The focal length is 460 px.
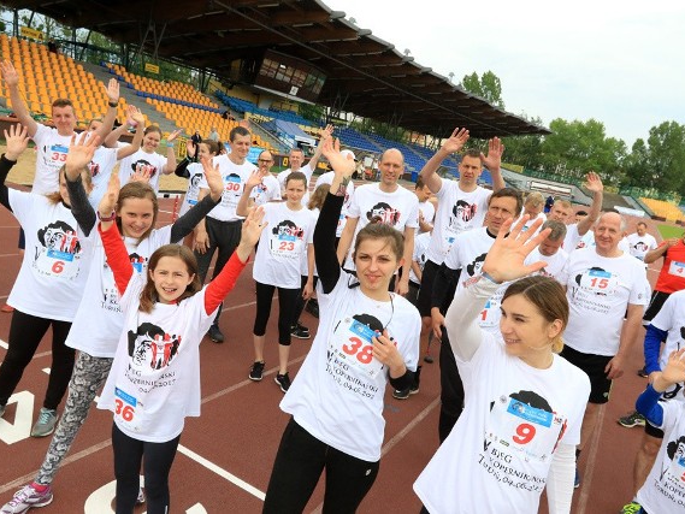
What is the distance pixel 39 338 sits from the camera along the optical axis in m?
3.05

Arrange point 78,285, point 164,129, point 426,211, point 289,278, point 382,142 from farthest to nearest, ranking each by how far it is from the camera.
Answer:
1. point 382,142
2. point 164,129
3. point 426,211
4. point 289,278
5. point 78,285

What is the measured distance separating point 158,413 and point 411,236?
9.34 feet

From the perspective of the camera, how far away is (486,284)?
1.81m

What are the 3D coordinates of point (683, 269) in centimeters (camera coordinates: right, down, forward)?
(466, 16, 643)

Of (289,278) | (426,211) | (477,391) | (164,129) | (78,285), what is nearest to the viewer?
(477,391)

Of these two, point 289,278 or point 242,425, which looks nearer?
point 242,425

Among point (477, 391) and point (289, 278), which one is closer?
point (477, 391)

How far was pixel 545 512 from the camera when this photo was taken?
3505mm

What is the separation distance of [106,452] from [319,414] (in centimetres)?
196

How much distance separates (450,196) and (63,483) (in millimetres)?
3819

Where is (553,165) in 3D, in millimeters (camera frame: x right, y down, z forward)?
(33879, -14732, 75280)

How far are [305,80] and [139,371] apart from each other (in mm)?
36488

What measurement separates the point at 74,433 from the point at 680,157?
94363mm

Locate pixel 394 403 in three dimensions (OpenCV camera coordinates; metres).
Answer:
(0.52, 1.48, 4.69)

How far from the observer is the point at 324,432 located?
2081mm

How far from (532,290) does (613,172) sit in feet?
301

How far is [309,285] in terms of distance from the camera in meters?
4.54

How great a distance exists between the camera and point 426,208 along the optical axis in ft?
21.1

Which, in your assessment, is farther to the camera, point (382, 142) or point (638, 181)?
point (638, 181)

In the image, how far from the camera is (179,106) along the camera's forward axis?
2647cm

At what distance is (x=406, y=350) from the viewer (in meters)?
2.25

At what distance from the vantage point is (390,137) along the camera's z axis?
54604 mm
